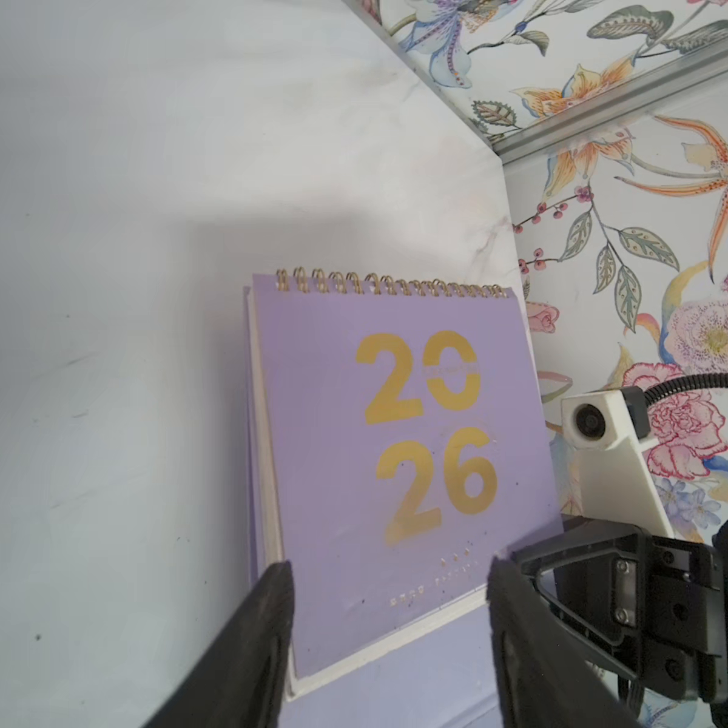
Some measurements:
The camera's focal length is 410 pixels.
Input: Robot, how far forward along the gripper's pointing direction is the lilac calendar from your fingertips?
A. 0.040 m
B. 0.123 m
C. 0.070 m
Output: C.
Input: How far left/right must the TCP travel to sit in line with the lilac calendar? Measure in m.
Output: 0.005 m right.
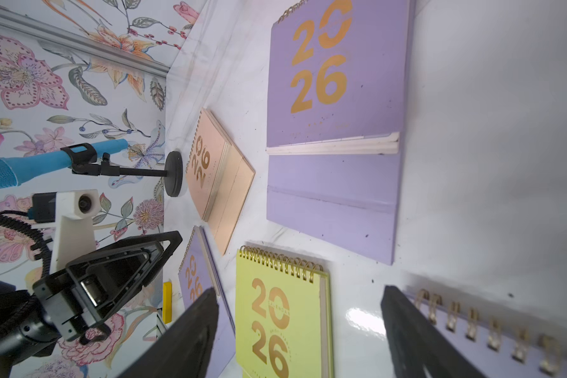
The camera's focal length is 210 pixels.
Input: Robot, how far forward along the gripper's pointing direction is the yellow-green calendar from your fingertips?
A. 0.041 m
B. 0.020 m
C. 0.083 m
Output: C.
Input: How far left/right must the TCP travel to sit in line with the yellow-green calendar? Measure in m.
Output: 0.017 m left.
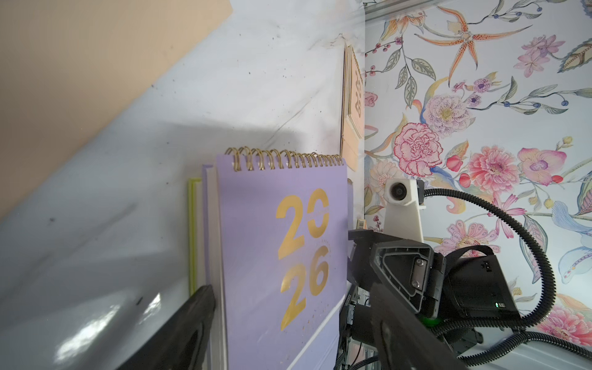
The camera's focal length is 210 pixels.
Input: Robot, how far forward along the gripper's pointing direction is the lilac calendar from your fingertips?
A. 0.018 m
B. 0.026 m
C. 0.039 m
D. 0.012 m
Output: C.
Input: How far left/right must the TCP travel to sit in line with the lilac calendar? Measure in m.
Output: 0.006 m left.
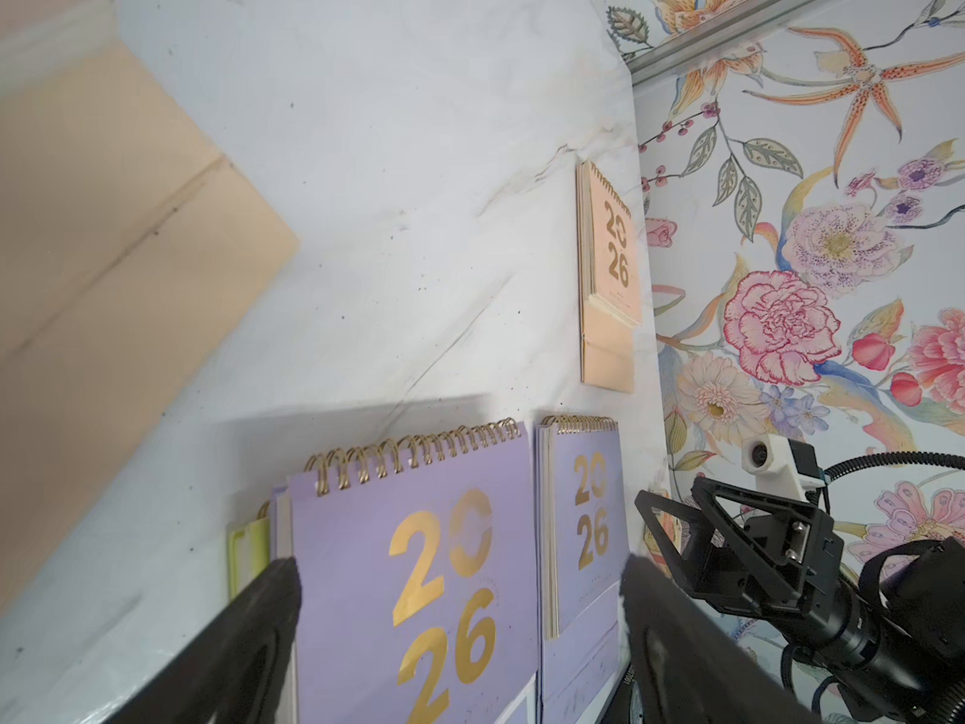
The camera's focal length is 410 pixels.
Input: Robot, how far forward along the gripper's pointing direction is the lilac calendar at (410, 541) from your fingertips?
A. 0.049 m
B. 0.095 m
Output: A.
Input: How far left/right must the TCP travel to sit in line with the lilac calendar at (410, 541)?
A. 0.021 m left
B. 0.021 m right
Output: A.
